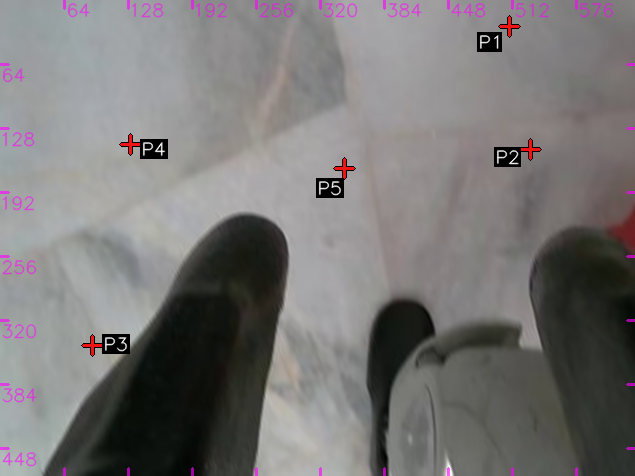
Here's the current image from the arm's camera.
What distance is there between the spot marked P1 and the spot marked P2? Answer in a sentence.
The 3D distance between the spot marked P1 and the spot marked P2 comes to 14.3 cm.
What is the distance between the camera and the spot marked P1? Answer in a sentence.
From where the picture was taken, the spot marked P1 is about 65.2 cm away.
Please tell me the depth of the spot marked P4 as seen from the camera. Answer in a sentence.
The spot marked P4 has a depth from the camera of 66.6 cm.
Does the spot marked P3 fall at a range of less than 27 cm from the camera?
No
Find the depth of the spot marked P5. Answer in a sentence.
The range from the camera to the spot marked P5 is 64.8 cm.
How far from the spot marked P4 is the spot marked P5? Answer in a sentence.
The segment joining the spot marked P5 and the spot marked P4 has a length of 23.6 cm.
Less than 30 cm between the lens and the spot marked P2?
No
